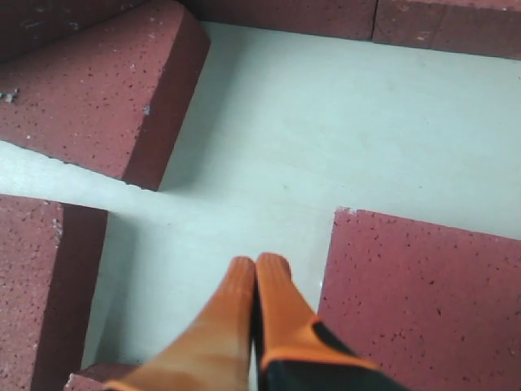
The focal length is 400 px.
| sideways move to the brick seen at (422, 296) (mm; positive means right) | +80 |
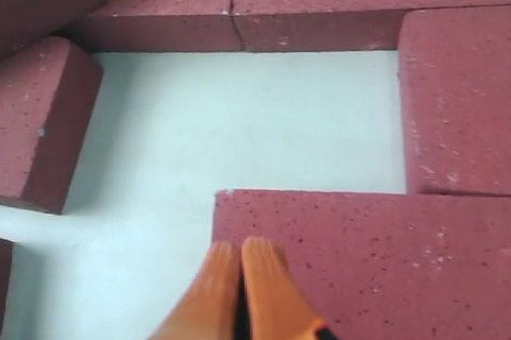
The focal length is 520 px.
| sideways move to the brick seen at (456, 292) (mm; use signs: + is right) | +107 |
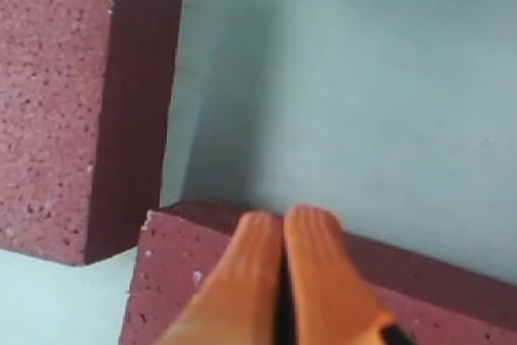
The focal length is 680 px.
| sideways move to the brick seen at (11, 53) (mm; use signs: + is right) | -101 |
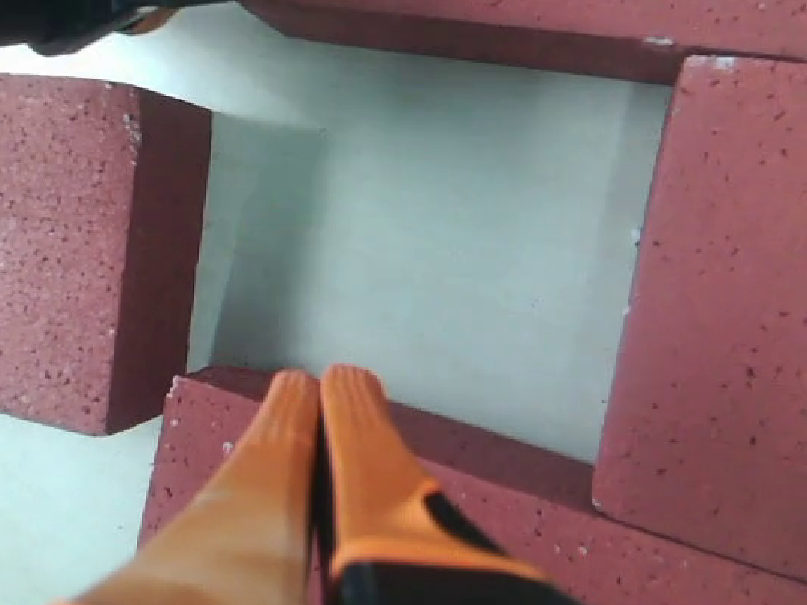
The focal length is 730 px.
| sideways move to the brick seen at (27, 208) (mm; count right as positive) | -101 |
